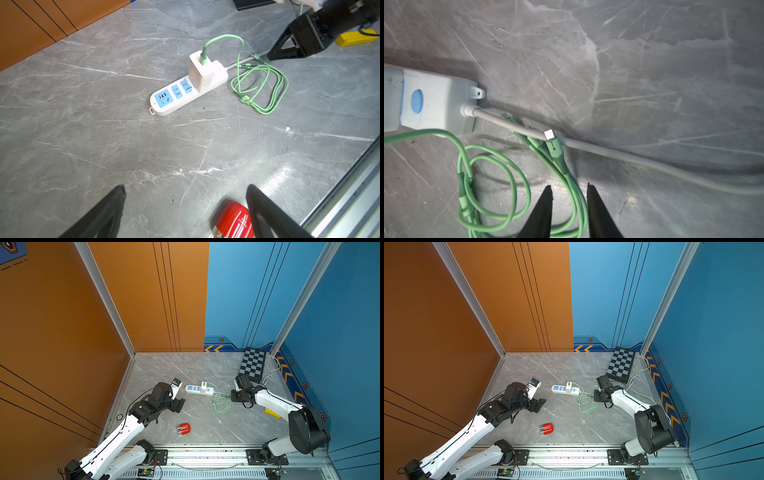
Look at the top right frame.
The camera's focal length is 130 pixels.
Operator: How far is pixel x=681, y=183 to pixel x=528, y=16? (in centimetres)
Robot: 19.2
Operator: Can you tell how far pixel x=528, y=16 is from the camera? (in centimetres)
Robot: 12.5
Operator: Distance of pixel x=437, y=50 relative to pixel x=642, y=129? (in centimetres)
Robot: 22.7
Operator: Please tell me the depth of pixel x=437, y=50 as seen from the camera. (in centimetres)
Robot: 14.3
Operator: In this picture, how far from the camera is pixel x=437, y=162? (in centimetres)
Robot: 15.2
